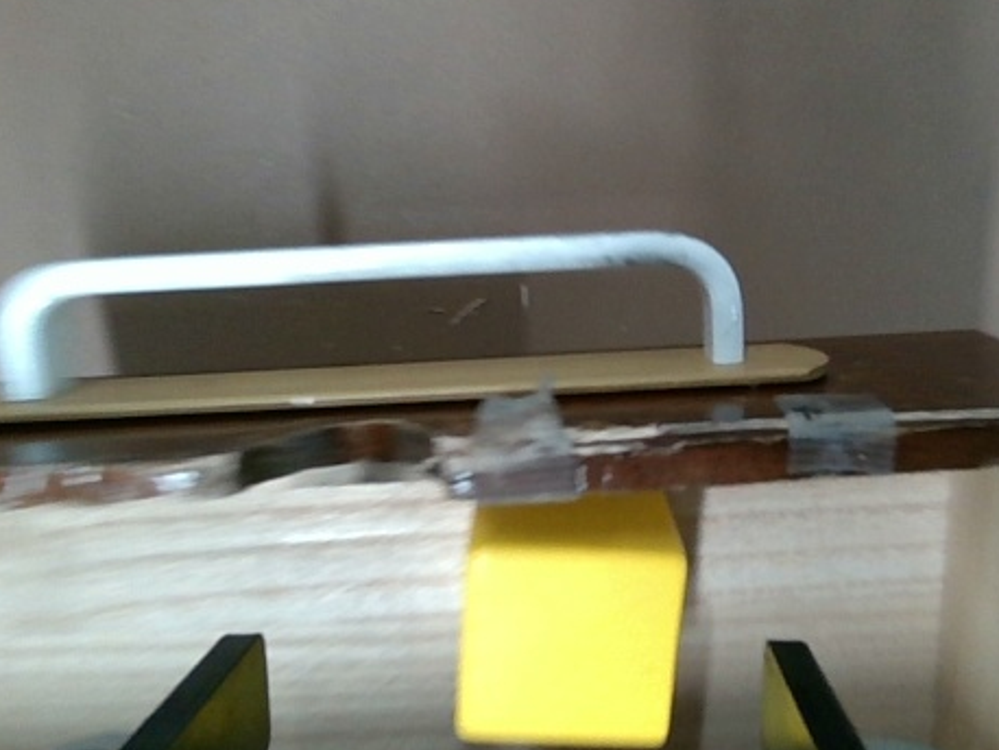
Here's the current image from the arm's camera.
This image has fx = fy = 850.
The forward offset of the block at 568,618 from the gripper's fingertips along the gripper's pointing direction is 1.7 centimetres.
Aiming the tool tip at the block at 568,618 without moving forward requires 0.9 centimetres right and 0.1 centimetres up.
